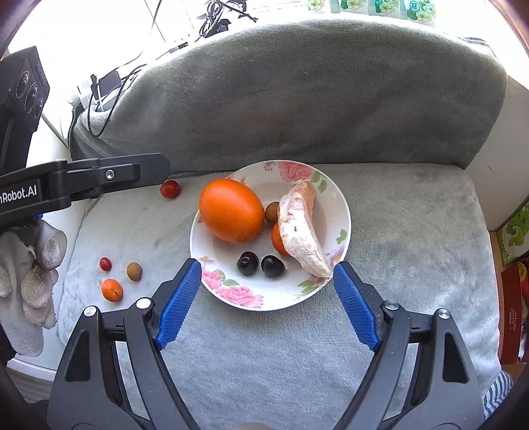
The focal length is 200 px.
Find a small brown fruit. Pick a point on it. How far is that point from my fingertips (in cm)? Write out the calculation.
Where the fingertips would meet: at (267, 265), depth ~ 12.9 cm
Small brown fruit: at (270, 214), depth ~ 22.0 cm
Forward = object depth - fingertip depth = 22.0 - 12.9 = 9.1 cm
Right of the fingertips ~ 0.5 cm
Down from the fingertips ~ -3.1 cm
Distance = sqrt(forward**2 + right**2 + down**2) = sqrt(9.1**2 + 0.5**2 + (-3.1)**2) = 9.6 cm
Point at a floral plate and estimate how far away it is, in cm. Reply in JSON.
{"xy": [256, 291], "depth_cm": 18.8}
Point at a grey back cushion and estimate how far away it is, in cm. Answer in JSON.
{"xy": [355, 88], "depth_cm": 16.8}
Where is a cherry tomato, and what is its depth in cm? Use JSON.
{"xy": [169, 189], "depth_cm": 30.4}
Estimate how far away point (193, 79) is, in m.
0.178
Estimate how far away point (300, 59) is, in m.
0.154
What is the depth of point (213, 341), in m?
0.184
